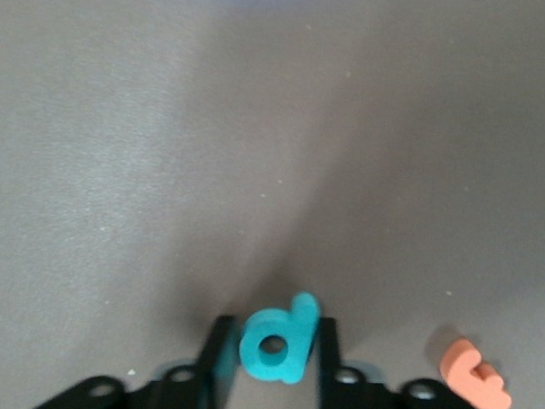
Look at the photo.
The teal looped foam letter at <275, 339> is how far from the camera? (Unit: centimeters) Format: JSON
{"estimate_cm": 16.0}
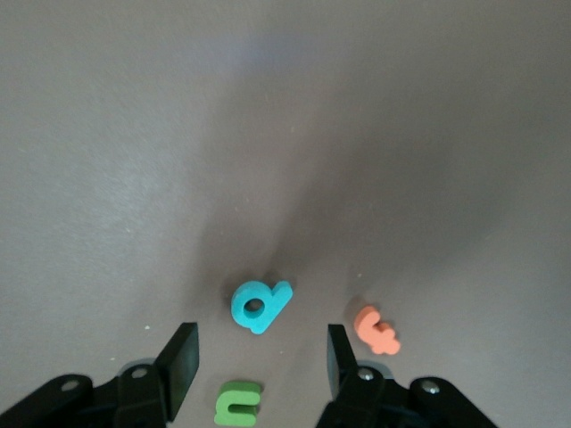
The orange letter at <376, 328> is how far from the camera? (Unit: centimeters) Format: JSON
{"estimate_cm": 19.5}
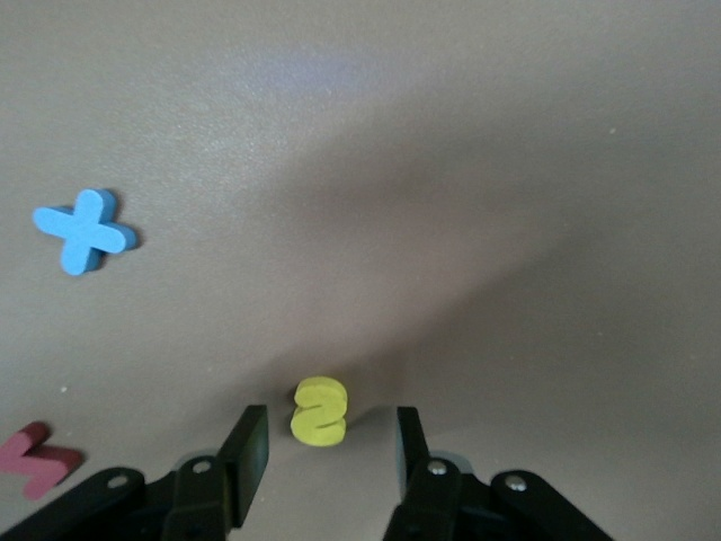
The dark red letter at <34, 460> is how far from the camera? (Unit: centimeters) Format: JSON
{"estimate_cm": 16.1}
